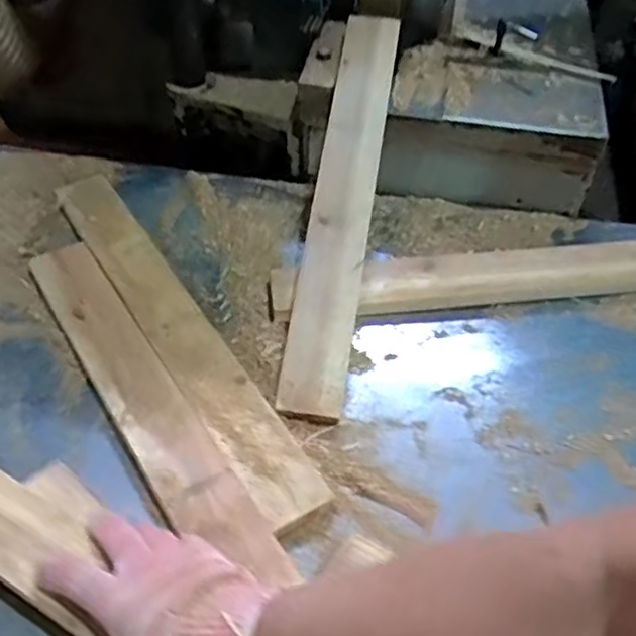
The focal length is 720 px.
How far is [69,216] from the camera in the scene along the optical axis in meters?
0.842

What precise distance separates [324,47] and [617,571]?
0.710 metres

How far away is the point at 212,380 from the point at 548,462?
0.310m

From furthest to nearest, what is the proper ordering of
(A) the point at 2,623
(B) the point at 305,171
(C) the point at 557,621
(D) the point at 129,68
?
(D) the point at 129,68 → (B) the point at 305,171 → (A) the point at 2,623 → (C) the point at 557,621

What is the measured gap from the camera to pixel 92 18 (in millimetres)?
1228

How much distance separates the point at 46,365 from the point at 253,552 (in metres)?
0.284

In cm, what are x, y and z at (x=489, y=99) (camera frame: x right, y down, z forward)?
(20.4, -26.0, 85.8)

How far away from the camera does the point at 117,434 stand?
62.7 cm

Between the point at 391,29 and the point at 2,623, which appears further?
the point at 391,29

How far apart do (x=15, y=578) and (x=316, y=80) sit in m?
0.591

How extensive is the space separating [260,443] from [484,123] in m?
0.462

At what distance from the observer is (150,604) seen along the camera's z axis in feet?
1.452

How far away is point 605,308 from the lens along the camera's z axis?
2.534 ft

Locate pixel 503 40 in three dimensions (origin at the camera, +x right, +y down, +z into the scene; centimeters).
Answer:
(23.8, -35.6, 92.7)

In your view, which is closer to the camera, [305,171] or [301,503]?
[301,503]

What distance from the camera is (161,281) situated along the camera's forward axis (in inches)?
29.31

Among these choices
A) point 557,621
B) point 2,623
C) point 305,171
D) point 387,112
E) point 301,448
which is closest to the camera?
point 557,621

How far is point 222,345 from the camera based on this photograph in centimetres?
68.3

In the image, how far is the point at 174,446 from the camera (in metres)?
0.598

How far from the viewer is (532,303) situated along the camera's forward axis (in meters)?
0.769

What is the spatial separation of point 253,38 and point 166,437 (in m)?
0.747

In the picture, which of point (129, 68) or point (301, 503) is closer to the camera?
point (301, 503)

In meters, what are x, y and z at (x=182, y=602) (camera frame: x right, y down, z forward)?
(-0.082, 0.173, 0.433)
